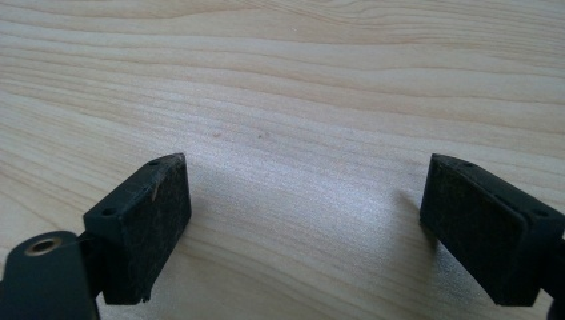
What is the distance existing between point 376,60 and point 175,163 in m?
0.102

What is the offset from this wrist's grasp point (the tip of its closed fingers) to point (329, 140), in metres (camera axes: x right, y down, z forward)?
(0.010, -0.014, 0.002)

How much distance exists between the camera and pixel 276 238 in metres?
0.097

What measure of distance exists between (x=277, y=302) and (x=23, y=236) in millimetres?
88

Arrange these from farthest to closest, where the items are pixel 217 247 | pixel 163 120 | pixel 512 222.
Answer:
pixel 163 120, pixel 217 247, pixel 512 222

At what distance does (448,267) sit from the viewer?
0.305 feet

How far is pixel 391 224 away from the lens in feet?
0.325

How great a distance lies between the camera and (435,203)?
84mm

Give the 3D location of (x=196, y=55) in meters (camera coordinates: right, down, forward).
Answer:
(-0.040, -0.049, 0.135)

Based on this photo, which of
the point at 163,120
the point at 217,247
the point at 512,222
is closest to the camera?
the point at 512,222

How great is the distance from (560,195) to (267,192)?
0.348 ft

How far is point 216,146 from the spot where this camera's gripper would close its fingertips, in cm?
3.6

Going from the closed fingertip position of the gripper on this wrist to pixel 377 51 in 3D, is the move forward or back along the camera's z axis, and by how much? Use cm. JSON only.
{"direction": "forward", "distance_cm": 2.4}

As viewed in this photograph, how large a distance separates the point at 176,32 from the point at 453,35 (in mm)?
136

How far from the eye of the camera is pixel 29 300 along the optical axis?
1.83 inches

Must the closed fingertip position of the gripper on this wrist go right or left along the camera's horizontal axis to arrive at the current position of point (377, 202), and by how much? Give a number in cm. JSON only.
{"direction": "right", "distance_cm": 2.5}

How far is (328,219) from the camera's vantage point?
10.0 cm

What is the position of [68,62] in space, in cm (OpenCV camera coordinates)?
(-9.9, -4.5, 13.3)

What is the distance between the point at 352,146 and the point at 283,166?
0.028 m

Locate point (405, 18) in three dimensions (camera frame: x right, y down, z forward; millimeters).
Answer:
(63, -72, 147)

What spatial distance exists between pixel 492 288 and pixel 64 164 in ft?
0.460

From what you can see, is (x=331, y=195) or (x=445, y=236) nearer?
(x=445, y=236)

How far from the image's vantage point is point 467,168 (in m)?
0.078

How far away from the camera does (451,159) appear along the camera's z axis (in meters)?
0.084

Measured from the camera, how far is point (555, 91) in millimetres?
126

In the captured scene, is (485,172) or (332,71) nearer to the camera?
(485,172)

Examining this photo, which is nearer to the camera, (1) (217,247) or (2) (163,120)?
(1) (217,247)
